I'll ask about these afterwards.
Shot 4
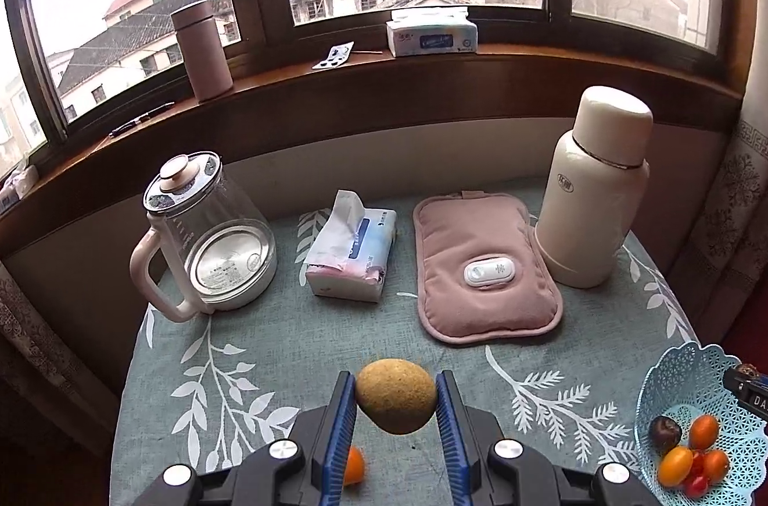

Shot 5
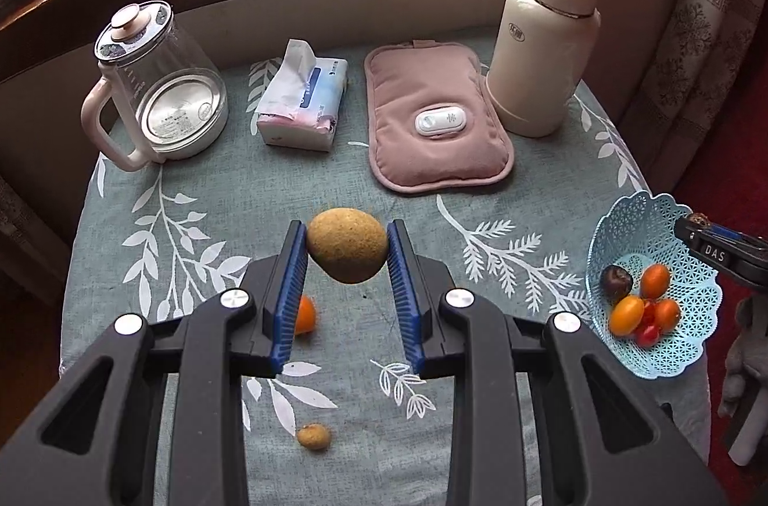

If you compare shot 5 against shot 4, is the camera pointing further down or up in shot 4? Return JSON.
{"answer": "up"}
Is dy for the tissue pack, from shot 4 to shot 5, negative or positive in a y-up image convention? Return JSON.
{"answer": "positive"}
